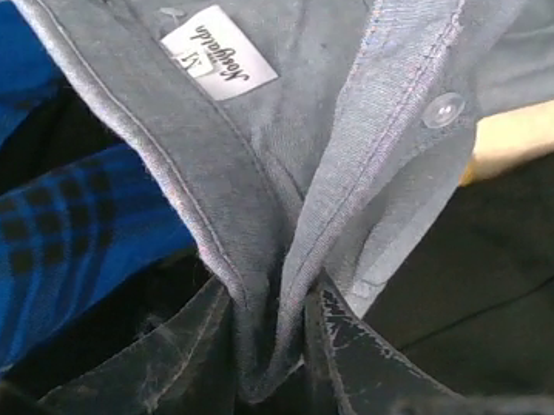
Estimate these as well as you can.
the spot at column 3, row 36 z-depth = 29 centimeters
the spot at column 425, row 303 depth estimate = 34 centimeters
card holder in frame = no
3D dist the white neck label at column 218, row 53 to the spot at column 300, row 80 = 3 centimeters
